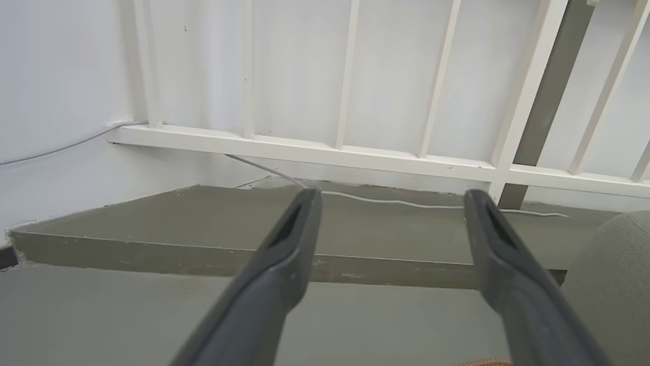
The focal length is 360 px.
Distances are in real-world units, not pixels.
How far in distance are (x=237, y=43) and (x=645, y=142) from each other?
1.166 m

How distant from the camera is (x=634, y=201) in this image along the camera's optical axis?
1040 millimetres

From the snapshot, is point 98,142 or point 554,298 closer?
point 554,298

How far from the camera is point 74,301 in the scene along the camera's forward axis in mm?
720

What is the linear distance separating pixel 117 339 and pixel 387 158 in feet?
1.992

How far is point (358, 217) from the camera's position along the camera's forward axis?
2.991ft

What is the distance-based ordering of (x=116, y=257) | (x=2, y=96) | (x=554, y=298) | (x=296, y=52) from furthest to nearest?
(x=296, y=52), (x=116, y=257), (x=2, y=96), (x=554, y=298)

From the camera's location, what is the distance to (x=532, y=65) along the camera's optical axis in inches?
27.33

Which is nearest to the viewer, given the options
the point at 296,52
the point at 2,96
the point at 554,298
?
the point at 554,298

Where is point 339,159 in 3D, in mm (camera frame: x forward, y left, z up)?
(804, -33, 53)

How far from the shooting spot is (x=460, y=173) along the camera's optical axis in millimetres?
811

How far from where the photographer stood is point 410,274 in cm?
78.4

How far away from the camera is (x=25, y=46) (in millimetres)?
644

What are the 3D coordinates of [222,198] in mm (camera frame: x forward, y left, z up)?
(943, 253, -39)

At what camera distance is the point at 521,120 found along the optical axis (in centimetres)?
75.1

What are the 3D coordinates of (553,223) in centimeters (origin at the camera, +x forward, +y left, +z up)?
(95.0, -65.5, -11.8)

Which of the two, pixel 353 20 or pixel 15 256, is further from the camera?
pixel 15 256

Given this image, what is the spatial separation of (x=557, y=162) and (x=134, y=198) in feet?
3.810

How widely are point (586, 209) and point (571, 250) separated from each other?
31.9 centimetres

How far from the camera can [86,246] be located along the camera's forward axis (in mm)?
775

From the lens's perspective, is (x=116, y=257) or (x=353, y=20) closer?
(x=353, y=20)

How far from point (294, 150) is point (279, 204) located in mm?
190

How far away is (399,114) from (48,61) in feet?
2.520
